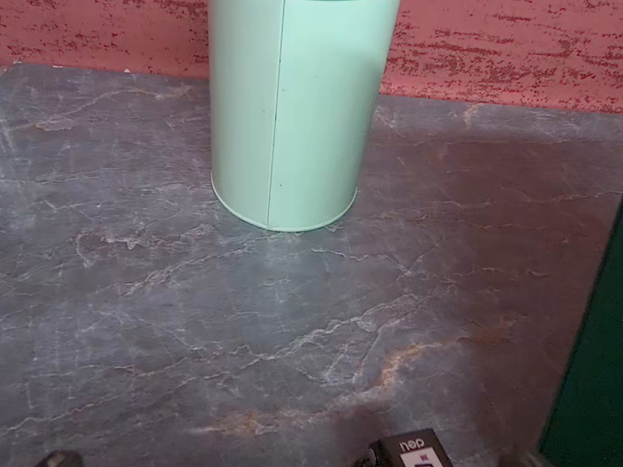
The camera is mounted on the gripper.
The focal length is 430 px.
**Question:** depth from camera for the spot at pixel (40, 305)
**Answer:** 22 cm

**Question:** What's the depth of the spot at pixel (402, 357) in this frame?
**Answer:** 23 cm

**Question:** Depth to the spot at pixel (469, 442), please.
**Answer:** 20 cm

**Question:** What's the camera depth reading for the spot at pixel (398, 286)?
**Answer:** 26 cm

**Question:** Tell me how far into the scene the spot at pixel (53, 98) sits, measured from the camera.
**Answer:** 34 cm

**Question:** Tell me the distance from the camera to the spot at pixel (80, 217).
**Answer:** 26 cm

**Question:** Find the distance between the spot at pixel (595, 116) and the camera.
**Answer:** 44 cm

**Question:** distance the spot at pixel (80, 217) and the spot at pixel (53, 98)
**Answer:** 14 cm

